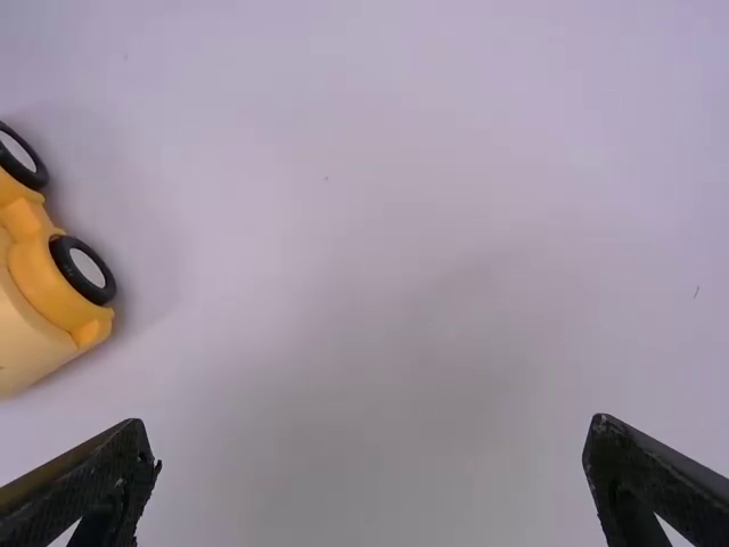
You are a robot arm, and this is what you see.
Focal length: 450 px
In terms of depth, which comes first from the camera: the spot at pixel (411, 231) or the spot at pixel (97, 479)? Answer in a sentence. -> The nearer one is the spot at pixel (97, 479).
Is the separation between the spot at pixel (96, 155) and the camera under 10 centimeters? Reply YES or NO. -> NO
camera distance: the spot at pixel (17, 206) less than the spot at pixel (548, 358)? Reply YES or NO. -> YES
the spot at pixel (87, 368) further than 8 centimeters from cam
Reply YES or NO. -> YES
